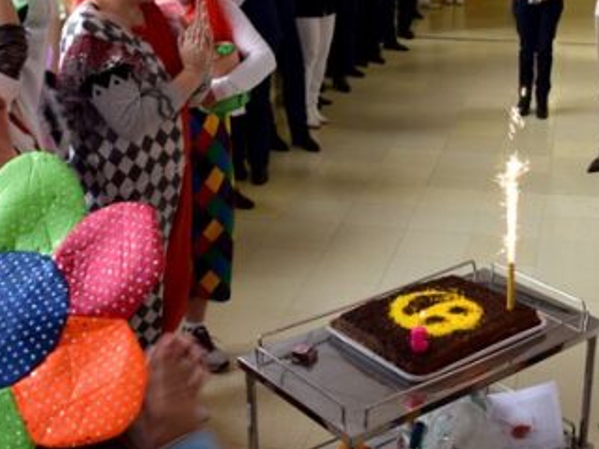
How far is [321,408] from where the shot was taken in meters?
2.45

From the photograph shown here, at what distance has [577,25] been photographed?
33.0 ft

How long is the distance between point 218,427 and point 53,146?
121 centimetres

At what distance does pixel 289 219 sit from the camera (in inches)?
218

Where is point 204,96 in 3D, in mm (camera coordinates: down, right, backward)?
(-428, -314, -3510)

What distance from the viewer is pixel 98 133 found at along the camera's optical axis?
3039 millimetres

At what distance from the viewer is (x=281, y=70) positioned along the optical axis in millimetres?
6704

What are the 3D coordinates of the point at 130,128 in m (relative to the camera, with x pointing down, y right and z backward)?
(-0.27, -0.48, -3.00)

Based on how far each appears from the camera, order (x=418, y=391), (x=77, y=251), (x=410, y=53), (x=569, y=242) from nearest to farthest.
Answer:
(x=77, y=251) < (x=418, y=391) < (x=569, y=242) < (x=410, y=53)

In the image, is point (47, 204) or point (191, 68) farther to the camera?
point (191, 68)

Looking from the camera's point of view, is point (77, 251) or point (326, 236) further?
point (326, 236)

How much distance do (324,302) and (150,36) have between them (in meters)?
1.72

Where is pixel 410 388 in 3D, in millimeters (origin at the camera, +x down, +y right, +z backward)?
(381, 262, -2475)

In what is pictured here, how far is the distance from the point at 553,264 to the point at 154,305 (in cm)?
233

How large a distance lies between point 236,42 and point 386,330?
5.78 ft

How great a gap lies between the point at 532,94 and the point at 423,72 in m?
1.29

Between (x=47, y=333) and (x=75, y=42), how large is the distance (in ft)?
5.95

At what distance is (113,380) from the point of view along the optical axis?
4.15 ft

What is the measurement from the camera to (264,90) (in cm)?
603

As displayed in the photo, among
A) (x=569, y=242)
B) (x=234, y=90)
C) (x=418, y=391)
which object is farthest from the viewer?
(x=569, y=242)

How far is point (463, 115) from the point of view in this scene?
24.0 ft

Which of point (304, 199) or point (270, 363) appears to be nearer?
point (270, 363)

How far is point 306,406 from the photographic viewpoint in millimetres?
2464
